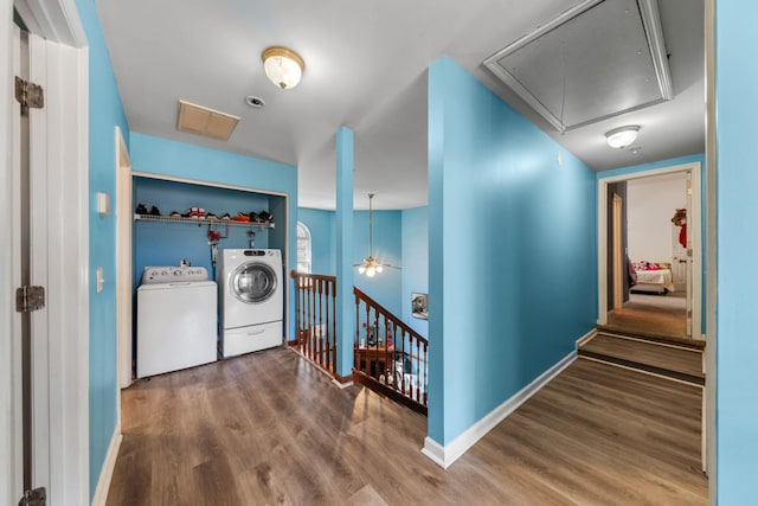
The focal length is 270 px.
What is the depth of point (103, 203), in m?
1.391
